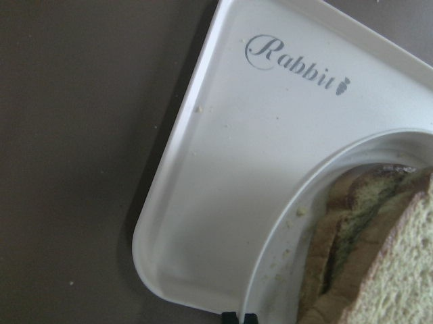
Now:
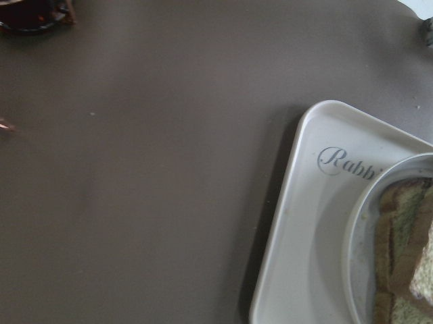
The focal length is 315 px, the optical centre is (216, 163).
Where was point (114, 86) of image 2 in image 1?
out of view
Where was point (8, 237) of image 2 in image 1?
out of view
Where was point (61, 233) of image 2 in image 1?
out of view
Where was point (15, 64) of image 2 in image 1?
out of view
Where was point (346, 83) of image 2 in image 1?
out of view
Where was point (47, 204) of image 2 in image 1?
out of view
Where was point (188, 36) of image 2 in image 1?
out of view
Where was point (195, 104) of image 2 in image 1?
out of view
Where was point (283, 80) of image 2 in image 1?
out of view
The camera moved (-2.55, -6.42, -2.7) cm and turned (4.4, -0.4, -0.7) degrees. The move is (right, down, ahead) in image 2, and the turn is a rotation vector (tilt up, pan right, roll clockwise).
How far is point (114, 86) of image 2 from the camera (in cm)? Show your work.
In image 1: out of view, so can't triangulate
Depth by eye ≈ 23.3 cm
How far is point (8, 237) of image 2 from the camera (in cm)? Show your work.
In image 1: out of view, so can't triangulate
Depth by eye ≈ 20.1 cm
